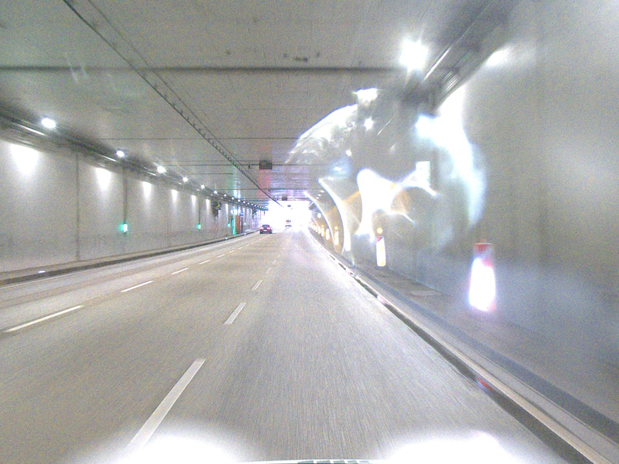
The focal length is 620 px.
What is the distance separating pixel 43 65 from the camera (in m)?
14.3

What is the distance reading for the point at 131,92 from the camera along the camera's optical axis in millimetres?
17127

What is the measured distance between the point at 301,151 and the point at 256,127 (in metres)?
7.78

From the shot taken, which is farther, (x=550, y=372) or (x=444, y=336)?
(x=444, y=336)

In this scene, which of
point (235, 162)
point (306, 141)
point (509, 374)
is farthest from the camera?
point (235, 162)

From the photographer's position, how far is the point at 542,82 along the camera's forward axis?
8.51 m

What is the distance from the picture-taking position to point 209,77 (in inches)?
613

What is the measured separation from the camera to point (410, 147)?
18.4m

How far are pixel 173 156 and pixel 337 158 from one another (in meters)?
8.80

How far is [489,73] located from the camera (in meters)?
10.8

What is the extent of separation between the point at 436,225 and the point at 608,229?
331 inches

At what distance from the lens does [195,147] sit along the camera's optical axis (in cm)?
2861

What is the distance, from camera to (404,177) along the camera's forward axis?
64.7 ft

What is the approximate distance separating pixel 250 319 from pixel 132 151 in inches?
825

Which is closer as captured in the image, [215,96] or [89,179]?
[215,96]

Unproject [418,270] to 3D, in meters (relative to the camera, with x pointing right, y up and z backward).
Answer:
(3.06, -1.04, -17.53)

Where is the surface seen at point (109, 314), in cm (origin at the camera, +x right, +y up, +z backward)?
(-374, -146, -1174)

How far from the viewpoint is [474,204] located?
1190cm

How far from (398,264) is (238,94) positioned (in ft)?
25.0

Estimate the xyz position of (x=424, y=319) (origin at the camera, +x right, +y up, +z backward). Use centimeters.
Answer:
(206, -149, -1121)

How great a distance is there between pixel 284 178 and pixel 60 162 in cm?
2555

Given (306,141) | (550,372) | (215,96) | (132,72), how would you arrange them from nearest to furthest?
(550,372) → (132,72) → (215,96) → (306,141)

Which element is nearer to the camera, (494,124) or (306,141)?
(494,124)
